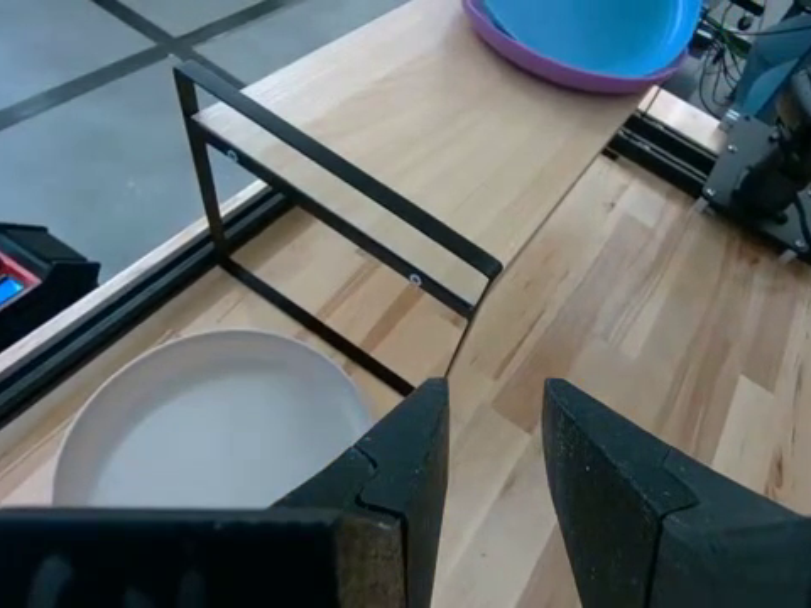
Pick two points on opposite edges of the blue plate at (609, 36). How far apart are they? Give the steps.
Real span ≈ 14.1 cm
Edges: (514, 38), (690, 38)
Apparent span = 690 − 514 = 176 px
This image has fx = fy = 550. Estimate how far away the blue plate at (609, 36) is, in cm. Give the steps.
Depth = focal length × real span / apparent span = 550 × 14.1 / 176 = 44.1 cm
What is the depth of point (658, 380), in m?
0.467
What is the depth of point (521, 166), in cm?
35.2
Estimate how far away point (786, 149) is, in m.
0.553
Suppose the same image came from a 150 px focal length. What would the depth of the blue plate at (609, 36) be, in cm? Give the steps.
Depth = focal length × real span / apparent span = 150 × 14.1 / 176 = 12.0 cm
